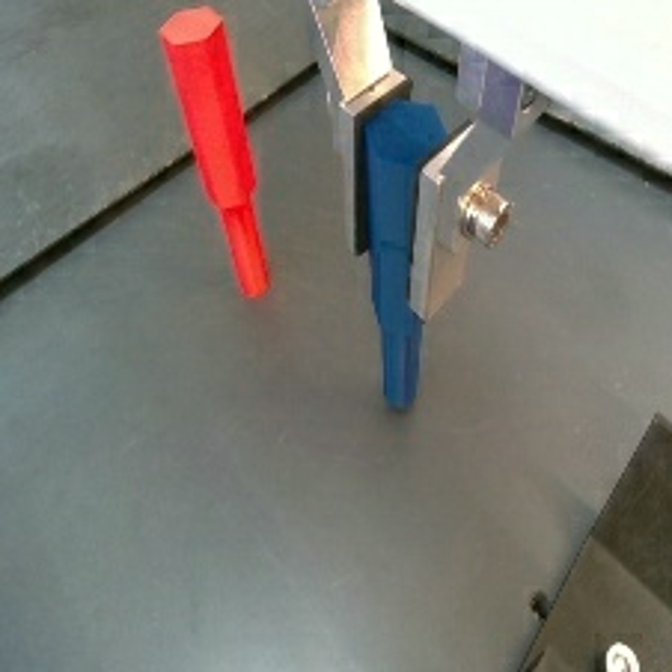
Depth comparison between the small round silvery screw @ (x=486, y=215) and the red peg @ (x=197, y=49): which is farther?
The red peg.

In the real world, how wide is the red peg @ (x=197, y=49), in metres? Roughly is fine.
0.02m.

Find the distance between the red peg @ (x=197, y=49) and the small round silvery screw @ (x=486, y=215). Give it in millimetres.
116mm.

